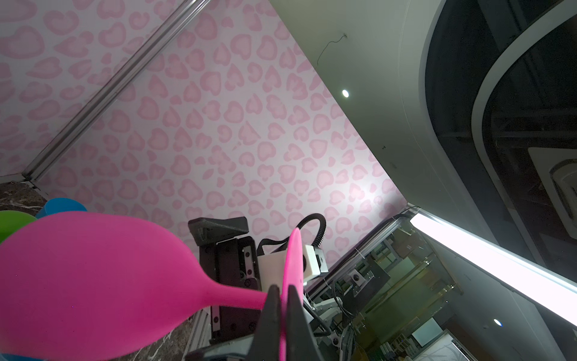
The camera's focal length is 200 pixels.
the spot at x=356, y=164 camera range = 0.815 meters
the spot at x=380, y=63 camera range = 2.091 meters
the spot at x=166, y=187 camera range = 0.747 meters
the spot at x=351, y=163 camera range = 0.812 meters
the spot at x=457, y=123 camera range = 2.104 meters
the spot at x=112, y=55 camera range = 0.564 meters
